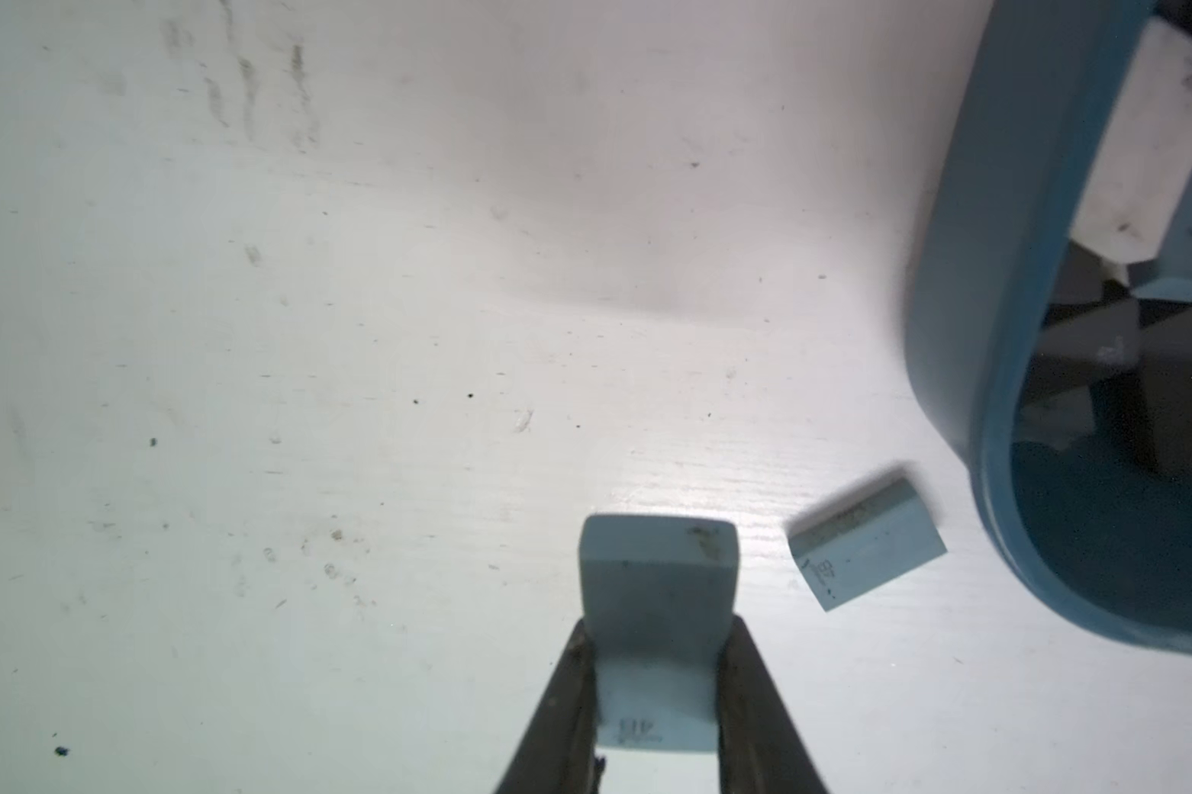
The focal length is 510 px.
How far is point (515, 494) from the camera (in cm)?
17.4
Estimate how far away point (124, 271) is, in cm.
15.6
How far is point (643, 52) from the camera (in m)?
0.14
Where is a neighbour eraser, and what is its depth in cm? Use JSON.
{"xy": [1177, 83], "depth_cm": 11.1}
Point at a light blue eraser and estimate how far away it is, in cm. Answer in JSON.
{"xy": [658, 566], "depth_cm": 7.8}
